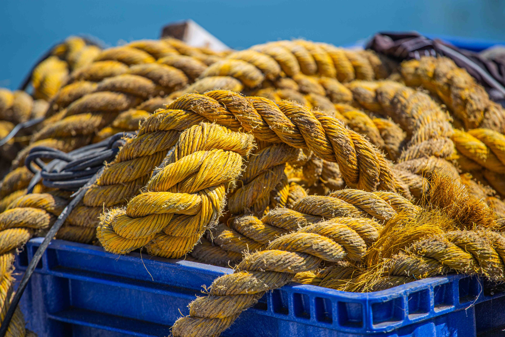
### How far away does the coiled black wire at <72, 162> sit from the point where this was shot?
100.1 cm

